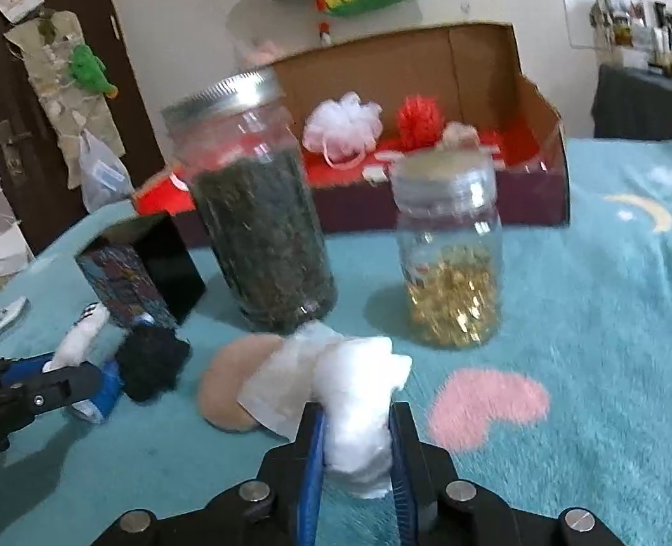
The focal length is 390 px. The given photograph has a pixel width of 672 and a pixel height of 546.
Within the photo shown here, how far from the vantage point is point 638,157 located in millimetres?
309

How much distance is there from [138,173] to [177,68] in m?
0.496

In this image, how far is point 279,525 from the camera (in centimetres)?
6.6

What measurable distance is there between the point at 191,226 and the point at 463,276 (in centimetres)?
24.5

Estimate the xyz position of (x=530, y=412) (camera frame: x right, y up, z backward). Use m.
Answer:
(0.071, -0.050, -0.124)

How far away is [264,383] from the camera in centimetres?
15.3

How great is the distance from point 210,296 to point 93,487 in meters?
0.148

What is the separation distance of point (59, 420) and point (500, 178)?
305mm

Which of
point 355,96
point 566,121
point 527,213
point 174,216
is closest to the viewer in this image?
point 527,213

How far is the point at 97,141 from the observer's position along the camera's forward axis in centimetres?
122.9

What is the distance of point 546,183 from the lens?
20.8 centimetres

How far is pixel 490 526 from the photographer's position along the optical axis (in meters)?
0.058

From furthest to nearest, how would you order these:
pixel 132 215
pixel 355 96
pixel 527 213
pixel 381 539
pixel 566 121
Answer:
pixel 566 121, pixel 132 215, pixel 355 96, pixel 527 213, pixel 381 539

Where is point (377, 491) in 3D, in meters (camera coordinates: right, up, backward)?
(0.012, -0.067, -0.107)

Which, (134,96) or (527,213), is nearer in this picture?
(527,213)

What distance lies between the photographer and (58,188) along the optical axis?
46.43 inches

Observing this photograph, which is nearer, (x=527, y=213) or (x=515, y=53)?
(x=527, y=213)

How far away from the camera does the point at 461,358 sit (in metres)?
0.157

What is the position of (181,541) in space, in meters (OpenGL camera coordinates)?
(-0.032, -0.052, -0.060)

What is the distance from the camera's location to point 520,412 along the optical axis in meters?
0.126

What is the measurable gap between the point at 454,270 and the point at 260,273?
90 millimetres

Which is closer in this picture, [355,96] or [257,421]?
[257,421]

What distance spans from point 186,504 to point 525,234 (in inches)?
9.26
